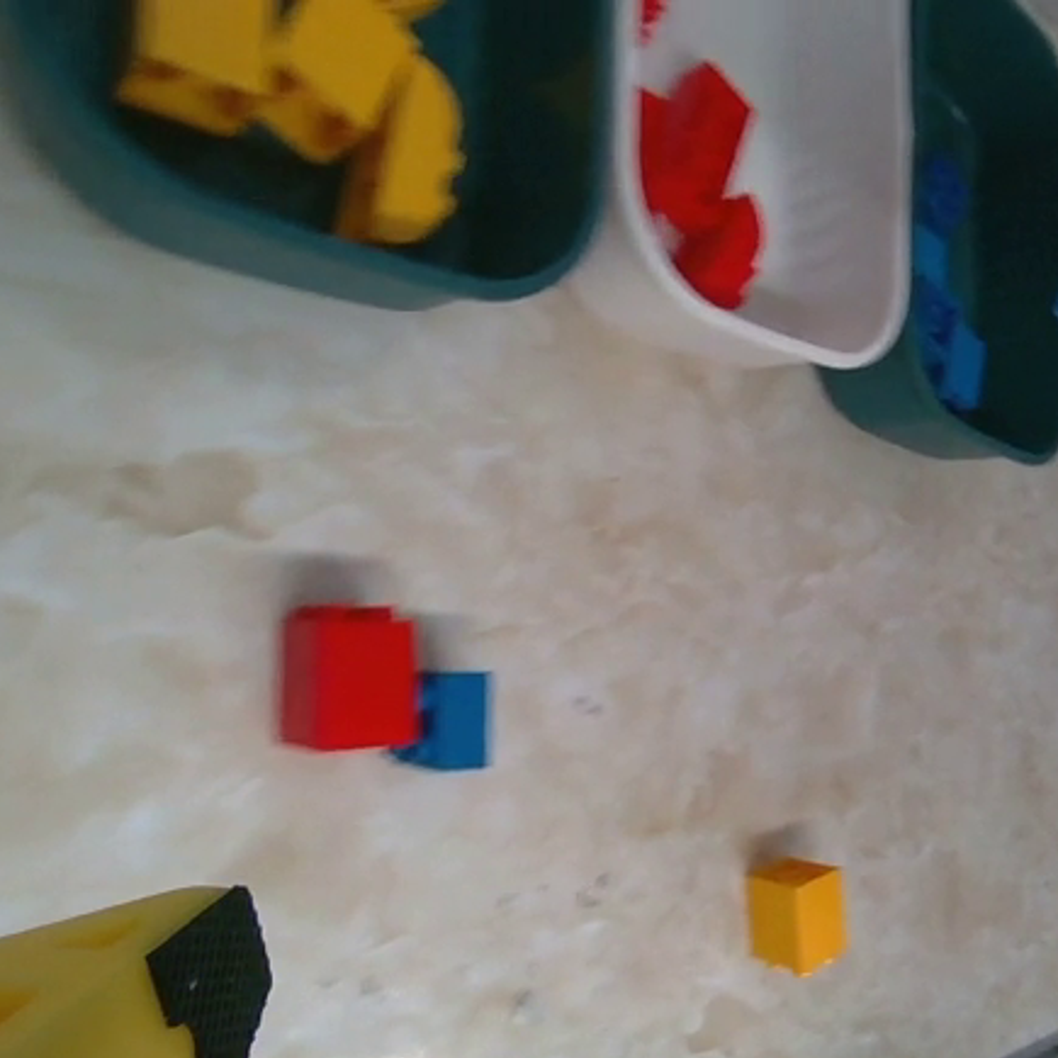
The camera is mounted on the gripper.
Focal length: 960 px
Question: If a grasp were aimed at the exact centre of this view, on which side of the gripper would the red lego @ (349,657) be, right or left?
Answer: left

Question: If I flick the chunky yellow plastic brick @ (198,71) sideways toward whichever left-or-right border of the image is farthest, does it go left or right?
Answer: right

